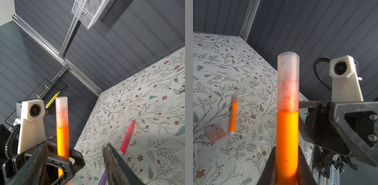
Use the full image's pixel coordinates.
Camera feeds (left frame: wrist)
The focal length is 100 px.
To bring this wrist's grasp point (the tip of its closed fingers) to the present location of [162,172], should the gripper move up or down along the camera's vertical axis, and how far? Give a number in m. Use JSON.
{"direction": "down", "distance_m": 0.119}

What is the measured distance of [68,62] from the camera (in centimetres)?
87.1

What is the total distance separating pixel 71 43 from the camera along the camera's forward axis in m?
0.742

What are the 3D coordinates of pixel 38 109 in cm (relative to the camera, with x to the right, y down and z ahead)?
(-9.6, 2.9, 17.1)

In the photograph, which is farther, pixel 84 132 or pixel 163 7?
pixel 84 132

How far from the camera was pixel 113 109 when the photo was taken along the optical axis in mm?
591

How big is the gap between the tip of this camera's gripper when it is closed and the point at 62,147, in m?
0.042

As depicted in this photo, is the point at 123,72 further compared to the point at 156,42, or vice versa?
the point at 123,72

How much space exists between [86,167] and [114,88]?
1.584ft

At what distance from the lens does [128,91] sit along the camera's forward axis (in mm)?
587

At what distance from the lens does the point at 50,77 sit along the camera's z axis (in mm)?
773

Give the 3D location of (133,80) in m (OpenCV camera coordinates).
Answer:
(0.221, -0.064, 0.626)

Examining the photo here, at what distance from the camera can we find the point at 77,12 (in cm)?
45.4

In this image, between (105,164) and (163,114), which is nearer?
(105,164)

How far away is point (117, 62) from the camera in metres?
0.705

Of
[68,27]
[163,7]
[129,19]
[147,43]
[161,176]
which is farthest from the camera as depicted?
[68,27]

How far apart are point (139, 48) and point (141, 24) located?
0.109 m

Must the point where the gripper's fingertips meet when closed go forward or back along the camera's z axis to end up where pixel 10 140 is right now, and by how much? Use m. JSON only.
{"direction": "forward", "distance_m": 0.073}

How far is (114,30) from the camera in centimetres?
57.5

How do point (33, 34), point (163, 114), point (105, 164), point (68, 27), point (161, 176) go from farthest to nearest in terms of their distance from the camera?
point (33, 34)
point (68, 27)
point (163, 114)
point (161, 176)
point (105, 164)

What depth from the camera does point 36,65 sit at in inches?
29.03

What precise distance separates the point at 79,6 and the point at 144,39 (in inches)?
13.55

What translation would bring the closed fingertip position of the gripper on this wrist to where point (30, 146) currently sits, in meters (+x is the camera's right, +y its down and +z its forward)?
(-0.092, 0.041, 0.076)

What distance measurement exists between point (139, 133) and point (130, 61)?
0.427 metres

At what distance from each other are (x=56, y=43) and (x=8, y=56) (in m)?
0.360

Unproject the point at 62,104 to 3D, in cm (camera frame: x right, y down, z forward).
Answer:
(-3.7, 1.4, 12.2)

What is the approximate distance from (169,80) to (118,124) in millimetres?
243
